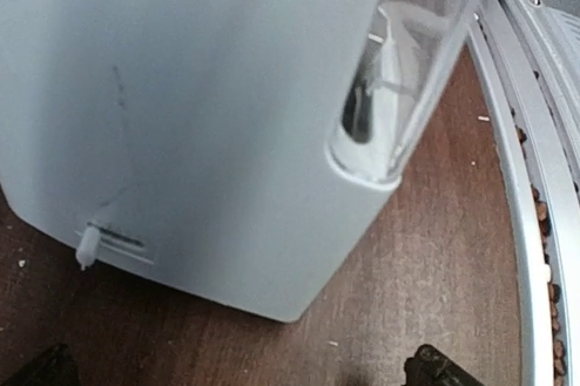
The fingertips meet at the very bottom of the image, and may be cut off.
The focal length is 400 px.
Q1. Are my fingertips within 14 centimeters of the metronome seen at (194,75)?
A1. Yes.

